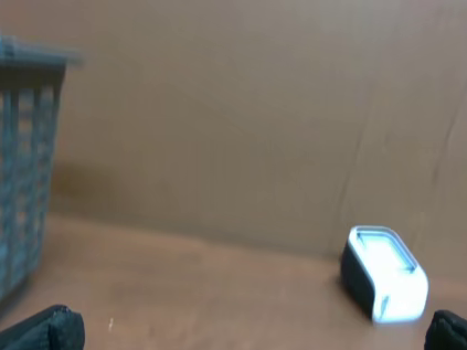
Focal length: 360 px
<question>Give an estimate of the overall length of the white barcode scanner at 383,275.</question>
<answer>0.149 m.</answer>
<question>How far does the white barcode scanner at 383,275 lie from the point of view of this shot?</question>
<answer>0.487 m.</answer>
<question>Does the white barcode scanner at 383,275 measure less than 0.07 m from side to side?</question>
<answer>Nope.</answer>
